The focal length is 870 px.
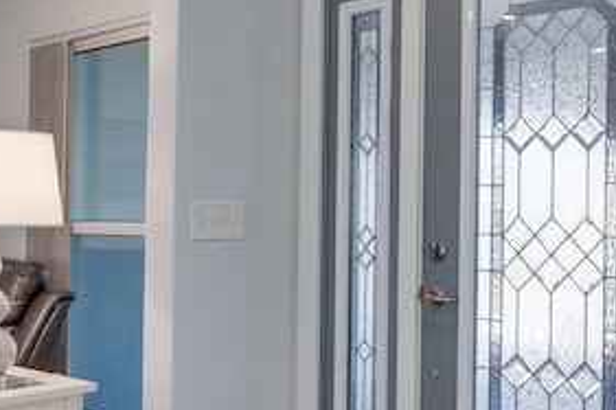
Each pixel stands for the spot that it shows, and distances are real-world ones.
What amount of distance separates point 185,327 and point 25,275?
1.05 metres

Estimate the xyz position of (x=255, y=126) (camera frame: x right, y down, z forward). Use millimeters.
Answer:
(-169, -261, 2919)

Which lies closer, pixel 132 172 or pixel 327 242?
pixel 327 242

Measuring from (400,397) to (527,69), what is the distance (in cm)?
107

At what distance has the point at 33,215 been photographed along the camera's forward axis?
277cm

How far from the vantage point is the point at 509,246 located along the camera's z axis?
97.3 inches

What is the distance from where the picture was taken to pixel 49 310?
337 centimetres

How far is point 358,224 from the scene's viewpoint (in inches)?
114

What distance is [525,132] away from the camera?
8.02ft

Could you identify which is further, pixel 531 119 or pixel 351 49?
pixel 351 49

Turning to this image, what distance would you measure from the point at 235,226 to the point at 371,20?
810mm

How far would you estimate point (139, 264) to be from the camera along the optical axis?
12.8 feet

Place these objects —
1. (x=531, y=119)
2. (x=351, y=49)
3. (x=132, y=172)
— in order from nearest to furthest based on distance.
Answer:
(x=531, y=119), (x=351, y=49), (x=132, y=172)

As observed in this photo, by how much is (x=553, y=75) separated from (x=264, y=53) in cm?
101

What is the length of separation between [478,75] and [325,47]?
0.63m

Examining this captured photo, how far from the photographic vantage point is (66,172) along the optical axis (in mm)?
4121

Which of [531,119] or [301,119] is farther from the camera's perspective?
[301,119]

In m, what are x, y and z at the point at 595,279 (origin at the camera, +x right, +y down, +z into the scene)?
(0.77, 0.20, 2.29)

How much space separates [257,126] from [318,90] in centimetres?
24

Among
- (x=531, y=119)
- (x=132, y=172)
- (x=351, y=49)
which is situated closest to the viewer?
(x=531, y=119)

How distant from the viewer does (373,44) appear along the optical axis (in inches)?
113

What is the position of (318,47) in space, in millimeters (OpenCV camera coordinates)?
(41, -535, 2976)

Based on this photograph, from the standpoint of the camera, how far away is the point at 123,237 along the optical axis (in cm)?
397
